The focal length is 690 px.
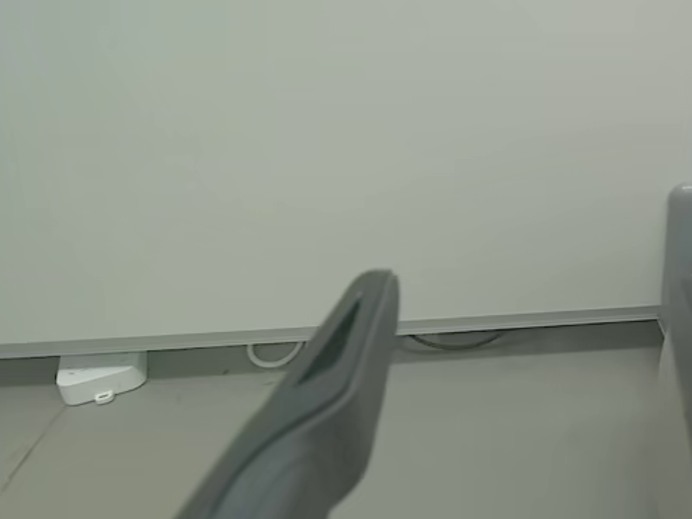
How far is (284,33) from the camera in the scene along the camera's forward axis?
2.146 ft

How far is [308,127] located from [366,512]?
379 mm

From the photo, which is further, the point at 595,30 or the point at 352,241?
the point at 352,241

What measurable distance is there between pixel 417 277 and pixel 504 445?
8.13 inches

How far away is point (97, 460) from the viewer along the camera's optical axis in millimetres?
834

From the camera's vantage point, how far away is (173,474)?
79.3cm

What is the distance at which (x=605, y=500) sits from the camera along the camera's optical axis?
0.64m

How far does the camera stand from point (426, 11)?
61.8 cm

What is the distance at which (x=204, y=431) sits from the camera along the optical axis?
0.84 metres

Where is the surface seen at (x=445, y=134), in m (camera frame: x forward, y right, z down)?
(0.678, 0.095, -0.124)

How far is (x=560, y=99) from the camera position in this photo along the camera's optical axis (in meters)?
0.64

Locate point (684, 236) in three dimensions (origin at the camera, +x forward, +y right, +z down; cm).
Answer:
(68.9, 36.1, -2.5)

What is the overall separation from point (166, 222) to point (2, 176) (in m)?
0.16

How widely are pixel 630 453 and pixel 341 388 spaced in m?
0.69

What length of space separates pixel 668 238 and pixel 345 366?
2.287 feet

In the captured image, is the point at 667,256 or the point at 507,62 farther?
the point at 667,256

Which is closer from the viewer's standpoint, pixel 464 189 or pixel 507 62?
pixel 507 62

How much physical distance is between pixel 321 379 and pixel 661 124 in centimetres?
64.0

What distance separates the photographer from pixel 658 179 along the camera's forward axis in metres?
0.66

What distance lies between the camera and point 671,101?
24.27 inches

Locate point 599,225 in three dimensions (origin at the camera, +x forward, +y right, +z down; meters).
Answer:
(0.703, 0.267, -0.037)
